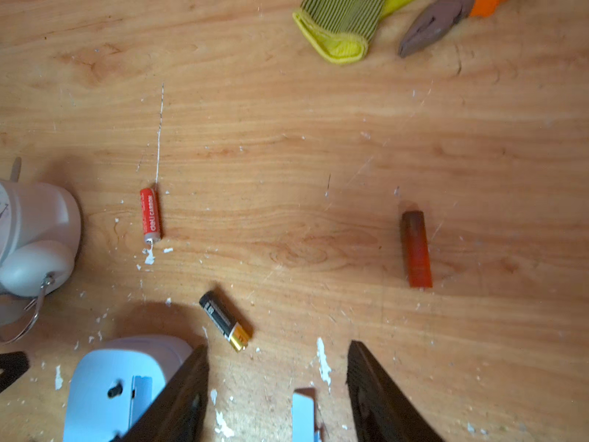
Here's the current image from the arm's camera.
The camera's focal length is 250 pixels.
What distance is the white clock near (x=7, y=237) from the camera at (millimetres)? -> 196 mm
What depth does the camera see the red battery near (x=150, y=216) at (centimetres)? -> 22.1 cm
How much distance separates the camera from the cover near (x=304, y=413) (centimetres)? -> 17.6 cm
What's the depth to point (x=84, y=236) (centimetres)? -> 24.8 cm
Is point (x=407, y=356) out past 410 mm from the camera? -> No
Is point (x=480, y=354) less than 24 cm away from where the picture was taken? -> Yes
